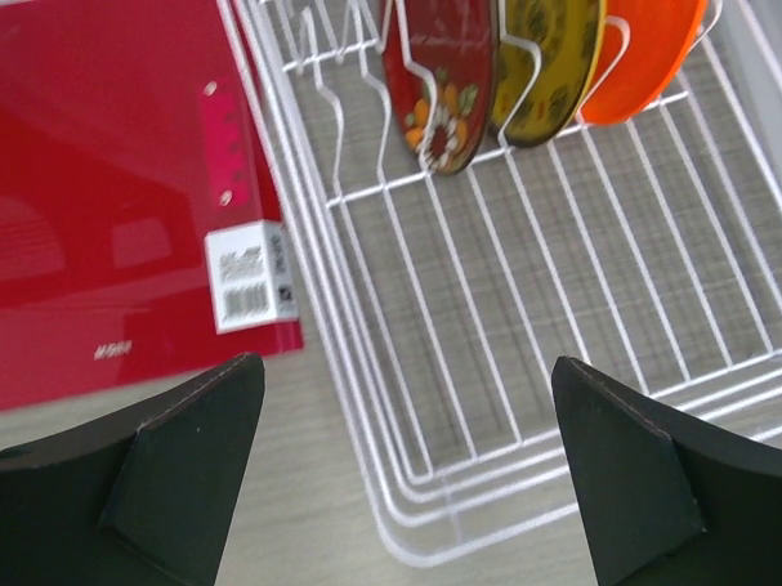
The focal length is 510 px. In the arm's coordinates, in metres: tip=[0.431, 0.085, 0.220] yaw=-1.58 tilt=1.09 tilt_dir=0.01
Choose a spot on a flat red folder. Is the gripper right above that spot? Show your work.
Flat red folder: pixel (116, 193)
Going straight down, the gripper lands at: (417, 397)
Offset right in the image ≈ -0.217 m
Offset up in the image ≈ 0.141 m
Image right, in the arm's axes = (cos(yaw), sin(yaw)) = (cos(-1.58), sin(-1.58)) = (-0.009, -1.000)
Image up, in the arm's axes = (-sin(yaw), cos(yaw)) = (1.000, -0.009)
Move = offset right × image right + offset up × image up = -0.217 × (-0.009, -1.000) + 0.141 × (1.000, -0.009) = (0.143, 0.216) m
New position = tip + move = (0.431, 0.085) + (0.143, 0.216) = (0.574, 0.301) m
Length of the move = √(0.143² + 0.216²) = 0.259 m
Lined up (within 0.02 m)? 0.259 ≥ 0.02, so no
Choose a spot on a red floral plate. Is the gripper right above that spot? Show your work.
Red floral plate: pixel (445, 77)
Going straight down, the gripper lands at: (417, 397)
Offset right in the image ≈ 0.016 m
Offset up in the image ≈ 0.186 m
Image right, in the arm's axes = (cos(yaw), sin(yaw)) = (cos(-1.58), sin(-1.58)) = (-0.009, -1.000)
Image up, in the arm's axes = (-sin(yaw), cos(yaw)) = (1.000, -0.009)
Move = offset right × image right + offset up × image up = 0.016 × (-0.009, -1.000) + 0.186 × (1.000, -0.009) = (0.186, -0.018) m
New position = tip + move = (0.431, 0.085) + (0.186, -0.018) = (0.617, 0.067) m
Length of the move = √(0.186² + (-0.018)²) = 0.187 m
Lined up (within 0.02 m)? 0.187 ≥ 0.02, so no
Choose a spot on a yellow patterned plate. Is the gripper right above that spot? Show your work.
Yellow patterned plate: pixel (548, 65)
Going straight down, the gripper lands at: (417, 397)
Offset right in the image ≈ 0.079 m
Offset up in the image ≈ 0.197 m
Image right, in the arm's axes = (cos(yaw), sin(yaw)) = (cos(-1.58), sin(-1.58)) = (-0.009, -1.000)
Image up, in the arm's axes = (-sin(yaw), cos(yaw)) = (1.000, -0.009)
Move = offset right × image right + offset up × image up = 0.079 × (-0.009, -1.000) + 0.197 × (1.000, -0.009) = (0.196, -0.081) m
New position = tip + move = (0.431, 0.085) + (0.196, -0.081) = (0.627, 0.004) m
Length of the move = √(0.196² + (-0.081)²) = 0.212 m
Lined up (within 0.02 m)? 0.212 ≥ 0.02, so no
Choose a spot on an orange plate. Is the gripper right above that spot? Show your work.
Orange plate: pixel (644, 52)
Going straight down, the gripper lands at: (417, 397)
Offset right in the image ≈ 0.130 m
Offset up in the image ≈ 0.192 m
Image right, in the arm's axes = (cos(yaw), sin(yaw)) = (cos(-1.58), sin(-1.58)) = (-0.009, -1.000)
Image up, in the arm's axes = (-sin(yaw), cos(yaw)) = (1.000, -0.009)
Move = offset right × image right + offset up × image up = 0.130 × (-0.009, -1.000) + 0.192 × (1.000, -0.009) = (0.191, -0.132) m
New position = tip + move = (0.431, 0.085) + (0.191, -0.132) = (0.622, -0.047) m
Length of the move = √(0.191² + (-0.132)²) = 0.232 m
Lined up (within 0.02 m)? 0.232 ≥ 0.02, so no
